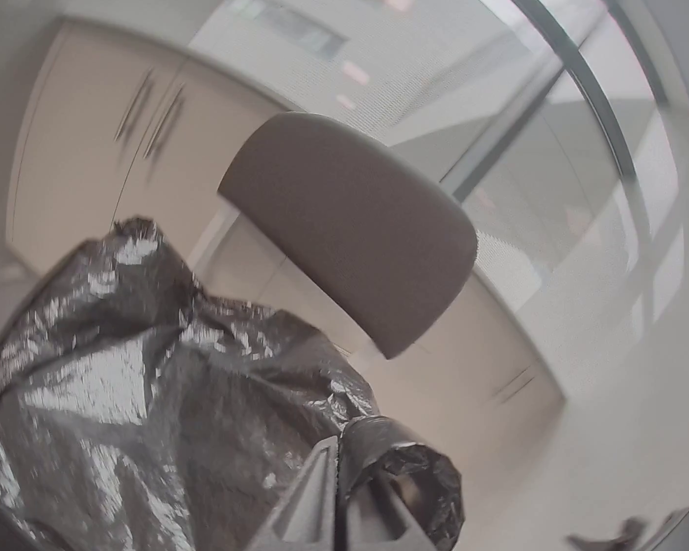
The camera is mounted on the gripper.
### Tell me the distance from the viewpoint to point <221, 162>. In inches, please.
16.6 in

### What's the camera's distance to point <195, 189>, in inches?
17.0 in

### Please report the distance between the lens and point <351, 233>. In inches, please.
12.7 in

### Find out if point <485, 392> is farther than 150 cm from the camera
no

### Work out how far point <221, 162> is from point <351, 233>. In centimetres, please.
29.7 cm

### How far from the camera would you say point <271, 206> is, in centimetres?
35.6 cm

